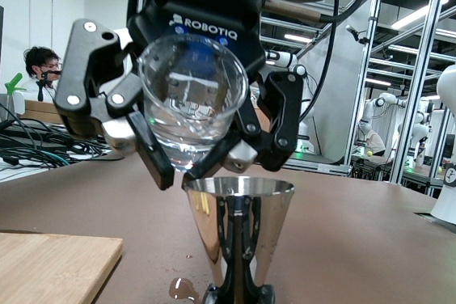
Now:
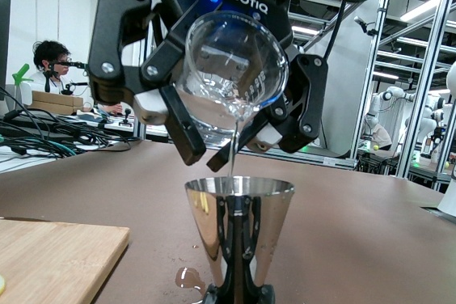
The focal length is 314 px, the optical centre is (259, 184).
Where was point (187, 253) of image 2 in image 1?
[180, 263]
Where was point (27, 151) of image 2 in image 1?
[19, 161]
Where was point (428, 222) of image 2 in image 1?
[422, 228]
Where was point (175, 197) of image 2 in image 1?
[169, 206]
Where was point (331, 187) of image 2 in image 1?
[325, 194]
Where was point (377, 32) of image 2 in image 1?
[368, 40]
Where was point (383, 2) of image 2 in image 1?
[374, 11]
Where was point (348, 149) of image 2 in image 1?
[343, 155]
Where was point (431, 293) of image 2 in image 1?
[424, 300]
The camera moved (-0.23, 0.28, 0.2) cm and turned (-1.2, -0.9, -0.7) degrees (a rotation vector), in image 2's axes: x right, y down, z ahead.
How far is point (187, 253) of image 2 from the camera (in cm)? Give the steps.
Same point in image 1: (180, 263)
Lens distortion: small
Corrected for the turn = (180, 263) rotated by (1.2, 0.9, 0.7) degrees = (185, 255)
Parallax in x = 185 - 187 = -2 px, too small to triangulate
Depth ≈ 36.5 cm
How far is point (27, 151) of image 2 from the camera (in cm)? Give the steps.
Same point in image 1: (19, 161)
Lens distortion: small
Corrected for the turn = (19, 161) rotated by (1.2, 0.9, 0.7) degrees = (27, 152)
Parallax in y = 152 - 151 = 1 px, too small to triangulate
Depth ≈ 77.9 cm
